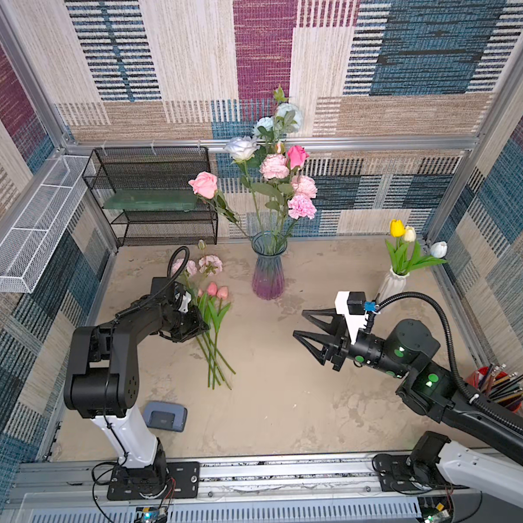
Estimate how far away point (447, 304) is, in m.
1.067
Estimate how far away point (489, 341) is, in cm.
97.4
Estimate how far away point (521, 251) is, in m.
0.842
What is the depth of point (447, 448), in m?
0.648
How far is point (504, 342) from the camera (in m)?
0.909
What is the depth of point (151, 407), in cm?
84.1
